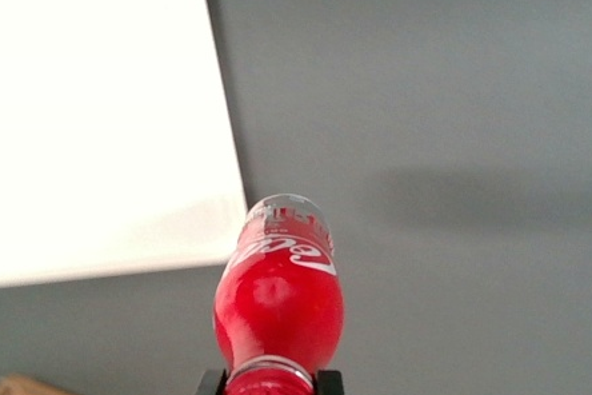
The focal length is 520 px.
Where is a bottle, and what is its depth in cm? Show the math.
Location: (278, 302)
Edges: (218, 340), (338, 340)
Apparent size = 338 - 218 = 120 px
Physical size ≈ 3.9 cm
Depth = focal length * physical size / apparent size = 520 * 3.9 / 120 = 16.9 cm
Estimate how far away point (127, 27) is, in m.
0.397
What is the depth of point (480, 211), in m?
0.438
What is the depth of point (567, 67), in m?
0.392
